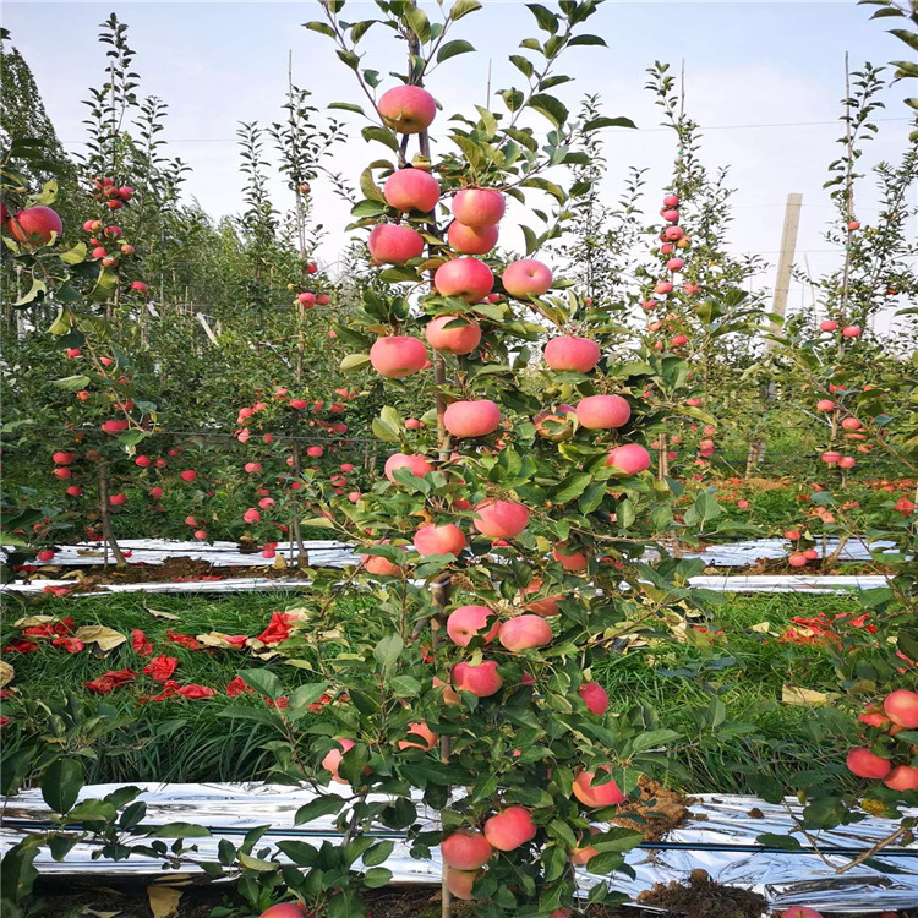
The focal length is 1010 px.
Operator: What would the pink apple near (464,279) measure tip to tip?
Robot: Roughly 0.09 m
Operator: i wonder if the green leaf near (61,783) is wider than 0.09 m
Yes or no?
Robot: No
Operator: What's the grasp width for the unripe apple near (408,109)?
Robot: Roughly 0.09 m
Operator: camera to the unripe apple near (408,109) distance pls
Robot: Roughly 1.49 m
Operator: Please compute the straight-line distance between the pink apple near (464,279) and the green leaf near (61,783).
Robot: Roughly 0.88 m
